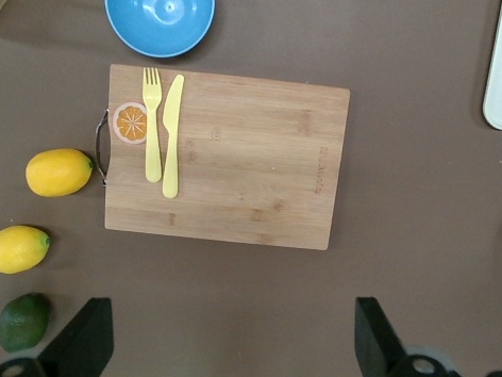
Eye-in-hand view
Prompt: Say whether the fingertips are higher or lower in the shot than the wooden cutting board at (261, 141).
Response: Lower.

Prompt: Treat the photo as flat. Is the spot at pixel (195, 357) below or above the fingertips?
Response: Below.

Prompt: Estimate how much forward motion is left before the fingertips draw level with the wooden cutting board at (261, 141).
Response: 42.1 cm.

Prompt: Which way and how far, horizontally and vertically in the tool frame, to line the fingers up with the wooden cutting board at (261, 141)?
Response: Right by 1.0 cm; up by 3.9 cm.

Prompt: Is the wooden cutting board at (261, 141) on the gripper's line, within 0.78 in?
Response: No.

